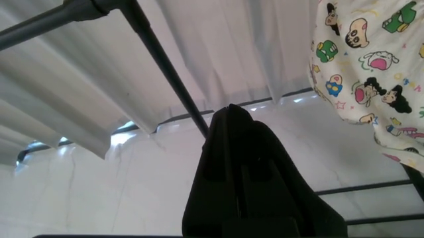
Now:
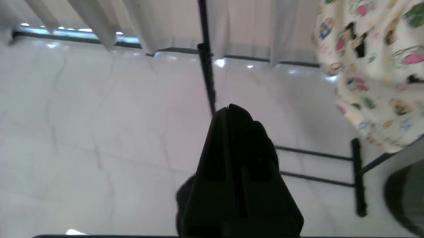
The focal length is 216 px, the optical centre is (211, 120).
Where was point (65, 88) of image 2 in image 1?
[80, 194]
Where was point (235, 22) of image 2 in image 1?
[224, 75]
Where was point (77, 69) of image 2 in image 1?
[87, 170]
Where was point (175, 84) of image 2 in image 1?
[187, 155]
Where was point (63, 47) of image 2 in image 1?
[70, 150]
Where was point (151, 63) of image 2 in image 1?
[155, 139]
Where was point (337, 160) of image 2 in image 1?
[394, 188]
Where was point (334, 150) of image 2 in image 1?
[384, 175]
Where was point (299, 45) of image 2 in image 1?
[295, 74]
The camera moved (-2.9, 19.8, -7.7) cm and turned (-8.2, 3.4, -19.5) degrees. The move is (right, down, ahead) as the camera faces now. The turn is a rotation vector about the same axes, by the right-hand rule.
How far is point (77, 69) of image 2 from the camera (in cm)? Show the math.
Match in image 1: (87, 170)
Lens distortion: small
With the camera's turn undone = (87, 170) rotated by (8.2, -3.4, 19.5) degrees = (66, 93)
Disparity in y = 93 - 69 = 24 px
Pixels from centre = 93 - 120 = -27 px
Depth = (focal length × move down - pixels from centre × move ahead) / disparity = (216 × 19.8 - (-27) × (-7.7)) / 24 = (4276.8 - 207.9) / 24 = 4068.9 / 24 = 169.5 cm
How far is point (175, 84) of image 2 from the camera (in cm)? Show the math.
Match in image 1: (187, 155)
Lens distortion: small
With the camera's turn undone = (187, 155) rotated by (8.2, -3.4, 19.5) degrees = (169, 112)
Disparity in y = 112 - 84 = 28 px
Pixels from centre = 112 - 120 = -8 px
Depth = (focal length × move down - pixels from centre × move ahead) / disparity = (216 × 19.8 - (-8) × (-7.7)) / 28 = (4276.8 - 61.6) / 28 = 4215.2 / 28 = 150.5 cm
